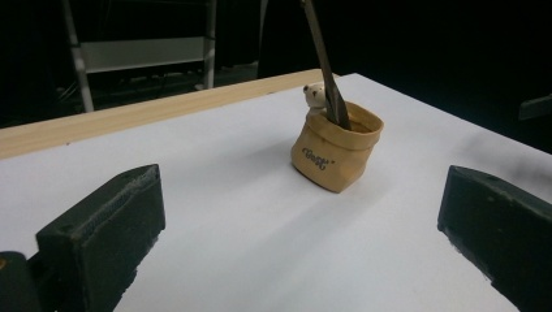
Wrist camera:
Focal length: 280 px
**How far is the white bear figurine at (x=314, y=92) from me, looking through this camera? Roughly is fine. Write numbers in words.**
twenty-seven centimetres

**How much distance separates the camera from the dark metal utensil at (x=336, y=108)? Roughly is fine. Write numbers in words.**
twenty-six centimetres

